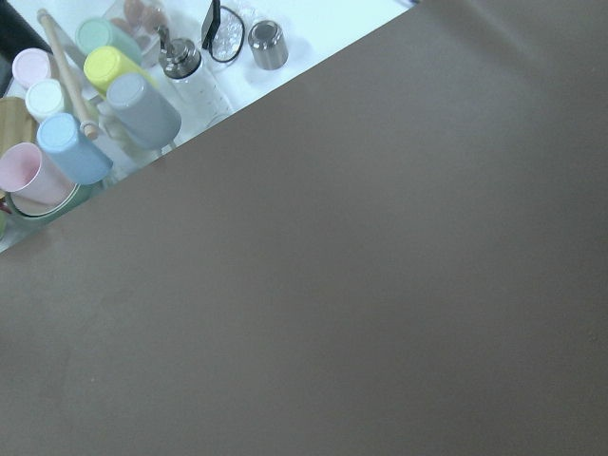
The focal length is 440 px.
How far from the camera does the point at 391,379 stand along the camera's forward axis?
43.9 cm

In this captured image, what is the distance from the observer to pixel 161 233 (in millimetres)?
541

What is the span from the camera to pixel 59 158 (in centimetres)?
55.5

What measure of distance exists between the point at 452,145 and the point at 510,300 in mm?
188

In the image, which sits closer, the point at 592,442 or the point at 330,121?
the point at 592,442

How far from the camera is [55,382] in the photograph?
499mm

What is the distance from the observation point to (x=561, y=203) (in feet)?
1.547

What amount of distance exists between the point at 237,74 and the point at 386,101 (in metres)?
0.302

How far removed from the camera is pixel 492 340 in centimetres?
43.6

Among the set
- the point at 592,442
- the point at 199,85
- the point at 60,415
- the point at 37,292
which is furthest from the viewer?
the point at 199,85

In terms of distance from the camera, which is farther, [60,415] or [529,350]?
[60,415]

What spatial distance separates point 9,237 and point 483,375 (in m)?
0.677

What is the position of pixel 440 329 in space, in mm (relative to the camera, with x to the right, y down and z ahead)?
(138, 100, 448)

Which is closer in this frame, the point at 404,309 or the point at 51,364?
the point at 404,309

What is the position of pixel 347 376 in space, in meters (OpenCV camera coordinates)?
(0.043, 0.148, 0.447)

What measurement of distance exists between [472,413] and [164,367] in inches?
12.58

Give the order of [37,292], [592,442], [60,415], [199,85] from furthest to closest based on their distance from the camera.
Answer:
[199,85], [37,292], [60,415], [592,442]

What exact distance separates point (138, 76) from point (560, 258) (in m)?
0.533

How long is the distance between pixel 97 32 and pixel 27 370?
45.0 cm

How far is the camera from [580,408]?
15.84 inches

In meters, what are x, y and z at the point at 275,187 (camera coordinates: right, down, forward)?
(-0.036, -0.052, 0.537)

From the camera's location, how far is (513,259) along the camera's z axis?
1.508 feet

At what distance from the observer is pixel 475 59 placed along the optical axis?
1.817 feet
